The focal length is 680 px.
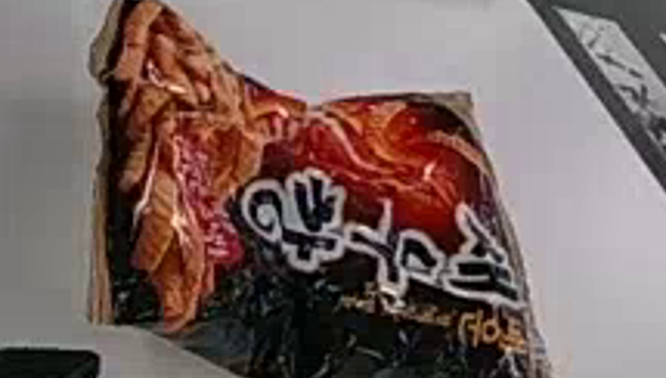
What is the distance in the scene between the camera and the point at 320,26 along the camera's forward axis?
44.2cm

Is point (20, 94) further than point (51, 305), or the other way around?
point (20, 94)

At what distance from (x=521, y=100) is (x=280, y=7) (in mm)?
196

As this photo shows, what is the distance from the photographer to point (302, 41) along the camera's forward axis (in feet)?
1.382

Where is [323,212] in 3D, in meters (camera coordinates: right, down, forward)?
(-0.004, 0.009, 0.273)

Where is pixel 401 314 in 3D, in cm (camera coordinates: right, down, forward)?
(2.6, 4.8, 26.2)

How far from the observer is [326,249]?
26.7 centimetres

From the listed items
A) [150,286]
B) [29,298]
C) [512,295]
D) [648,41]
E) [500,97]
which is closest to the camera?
[150,286]

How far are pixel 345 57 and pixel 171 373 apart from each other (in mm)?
246

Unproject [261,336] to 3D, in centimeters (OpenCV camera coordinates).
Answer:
(-2.5, 5.3, 24.4)

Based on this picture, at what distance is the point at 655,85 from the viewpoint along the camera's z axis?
2.661 meters

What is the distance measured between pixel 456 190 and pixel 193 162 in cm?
11.9

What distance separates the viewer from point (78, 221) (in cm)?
27.3

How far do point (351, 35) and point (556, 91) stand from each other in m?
0.189

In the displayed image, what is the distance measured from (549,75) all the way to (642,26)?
2870mm

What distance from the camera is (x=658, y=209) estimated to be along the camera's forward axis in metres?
0.490

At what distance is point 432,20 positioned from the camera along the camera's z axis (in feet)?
1.701

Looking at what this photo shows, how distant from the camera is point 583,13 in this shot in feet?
9.165

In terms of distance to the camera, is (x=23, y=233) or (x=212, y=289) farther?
(x=23, y=233)

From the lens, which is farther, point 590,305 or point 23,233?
point 590,305

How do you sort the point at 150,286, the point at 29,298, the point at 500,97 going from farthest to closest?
1. the point at 500,97
2. the point at 29,298
3. the point at 150,286

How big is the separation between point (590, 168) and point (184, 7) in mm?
302

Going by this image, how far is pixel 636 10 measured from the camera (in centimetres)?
314.7
